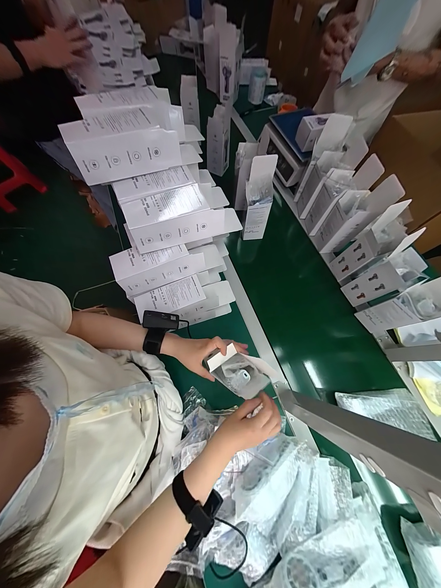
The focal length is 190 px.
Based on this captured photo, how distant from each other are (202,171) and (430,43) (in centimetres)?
80.6

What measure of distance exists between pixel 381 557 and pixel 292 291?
922mm

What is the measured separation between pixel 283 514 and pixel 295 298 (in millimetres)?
902

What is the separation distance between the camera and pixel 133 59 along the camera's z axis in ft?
2.900

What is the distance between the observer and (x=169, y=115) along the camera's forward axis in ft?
1.322

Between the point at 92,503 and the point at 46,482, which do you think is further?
the point at 92,503

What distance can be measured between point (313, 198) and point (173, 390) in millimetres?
707

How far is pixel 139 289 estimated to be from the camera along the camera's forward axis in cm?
43.9

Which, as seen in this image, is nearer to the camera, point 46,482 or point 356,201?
point 46,482

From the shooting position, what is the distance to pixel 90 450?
0.633ft

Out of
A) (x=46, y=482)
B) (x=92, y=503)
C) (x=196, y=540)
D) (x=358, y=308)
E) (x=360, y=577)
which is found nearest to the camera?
(x=46, y=482)

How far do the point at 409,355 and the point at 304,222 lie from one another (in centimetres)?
51.4

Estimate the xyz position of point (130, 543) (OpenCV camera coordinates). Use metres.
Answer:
(-0.124, 0.345, 0.260)

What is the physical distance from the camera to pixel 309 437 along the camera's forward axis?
0.459m

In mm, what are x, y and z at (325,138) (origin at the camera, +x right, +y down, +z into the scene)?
(319, -474, 574)

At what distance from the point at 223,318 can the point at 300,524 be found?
0.468 meters

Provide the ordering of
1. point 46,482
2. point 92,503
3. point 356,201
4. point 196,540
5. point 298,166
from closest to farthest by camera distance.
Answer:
point 46,482 < point 92,503 < point 196,540 < point 356,201 < point 298,166

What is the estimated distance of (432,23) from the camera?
52.6 cm

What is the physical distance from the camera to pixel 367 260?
49.8cm

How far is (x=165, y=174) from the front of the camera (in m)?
0.402

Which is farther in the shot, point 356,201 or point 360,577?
point 356,201

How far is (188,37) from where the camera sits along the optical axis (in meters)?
1.040

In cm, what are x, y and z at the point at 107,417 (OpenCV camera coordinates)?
(-13.3, 14.6, 22.1)
